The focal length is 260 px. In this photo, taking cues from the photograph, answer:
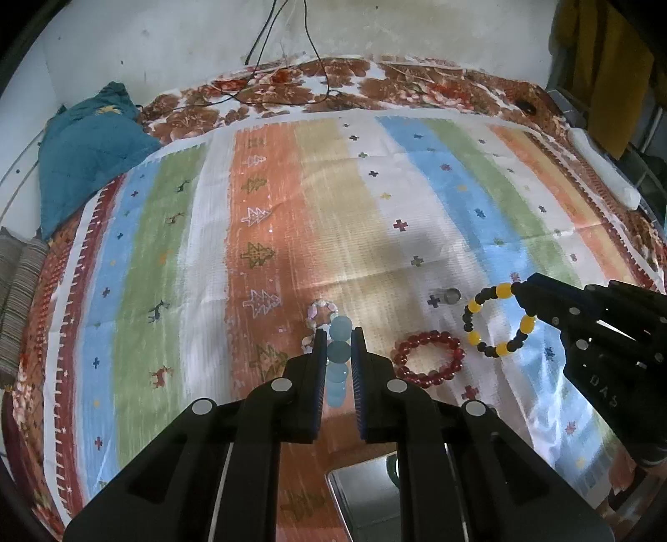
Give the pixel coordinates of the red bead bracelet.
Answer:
(429, 359)

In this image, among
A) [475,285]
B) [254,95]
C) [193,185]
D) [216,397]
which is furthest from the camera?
[254,95]

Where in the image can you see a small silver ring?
[451, 296]

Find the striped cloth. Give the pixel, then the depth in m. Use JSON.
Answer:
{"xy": [341, 234], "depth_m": 0.328}

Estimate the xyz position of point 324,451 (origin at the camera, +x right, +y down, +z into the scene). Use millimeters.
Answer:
(-12, 163, 196)

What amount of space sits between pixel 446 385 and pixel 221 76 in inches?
38.33

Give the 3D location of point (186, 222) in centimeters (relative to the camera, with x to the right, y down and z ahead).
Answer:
(-23.1, -8.1, 33.7)

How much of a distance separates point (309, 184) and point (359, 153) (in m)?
0.121

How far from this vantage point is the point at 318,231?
330mm

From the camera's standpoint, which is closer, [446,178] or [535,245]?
[535,245]

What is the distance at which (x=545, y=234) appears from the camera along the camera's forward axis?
0.342 m

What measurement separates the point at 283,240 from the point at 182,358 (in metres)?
0.191

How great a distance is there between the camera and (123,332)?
0.245 metres

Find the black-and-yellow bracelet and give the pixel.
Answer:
(497, 319)

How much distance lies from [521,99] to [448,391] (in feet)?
3.571

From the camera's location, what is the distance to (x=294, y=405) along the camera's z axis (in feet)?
0.237

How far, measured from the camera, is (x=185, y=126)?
497mm

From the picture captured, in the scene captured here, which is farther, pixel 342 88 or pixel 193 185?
pixel 342 88

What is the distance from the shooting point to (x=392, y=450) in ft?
0.625

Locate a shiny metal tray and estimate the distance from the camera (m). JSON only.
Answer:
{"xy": [366, 488], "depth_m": 0.173}

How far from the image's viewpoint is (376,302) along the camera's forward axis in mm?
281

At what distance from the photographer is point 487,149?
47.2 cm
